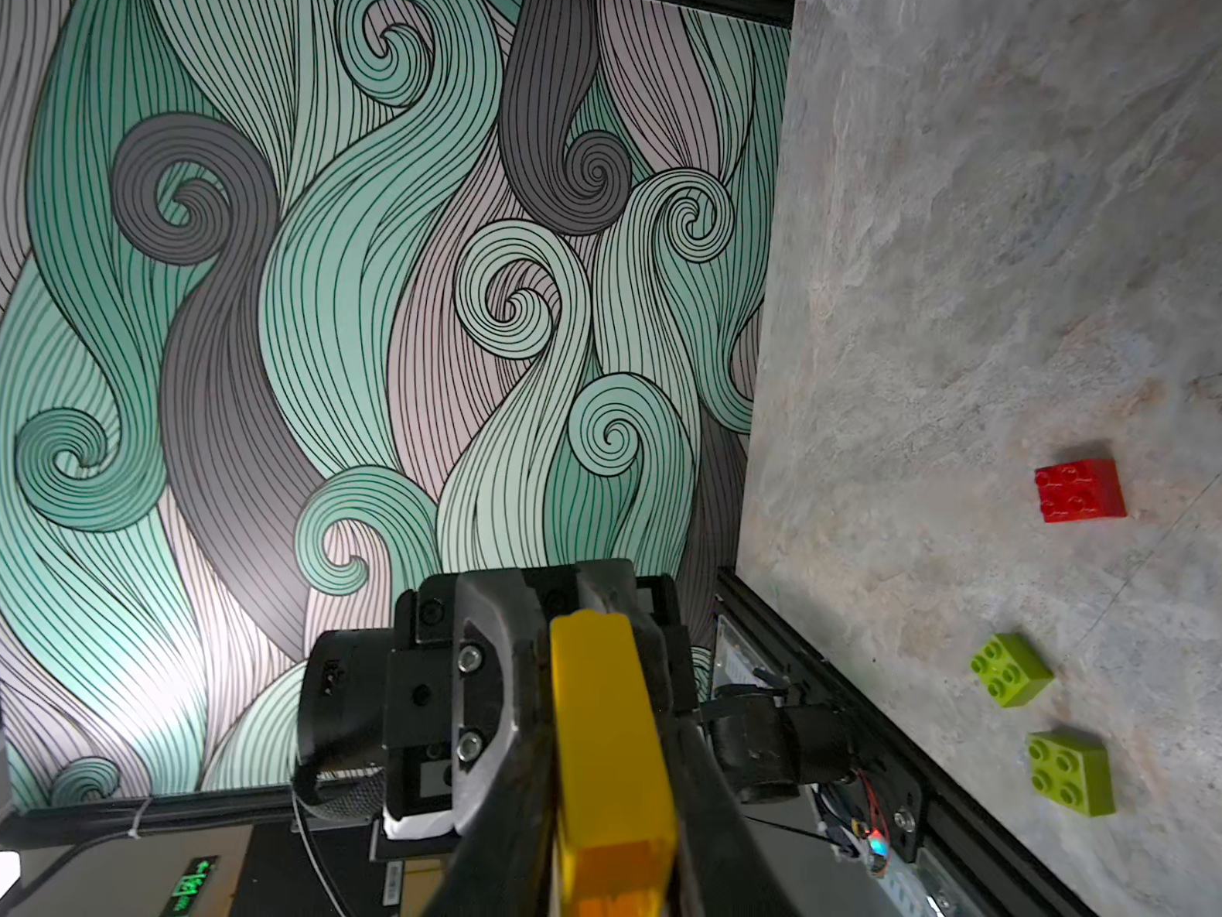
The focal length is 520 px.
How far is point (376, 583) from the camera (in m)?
0.703
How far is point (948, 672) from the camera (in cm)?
40.0
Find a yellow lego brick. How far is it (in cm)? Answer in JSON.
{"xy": [616, 812], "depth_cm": 7.0}
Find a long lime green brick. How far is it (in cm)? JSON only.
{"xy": [1070, 760], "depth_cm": 29.6}
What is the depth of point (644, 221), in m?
0.699
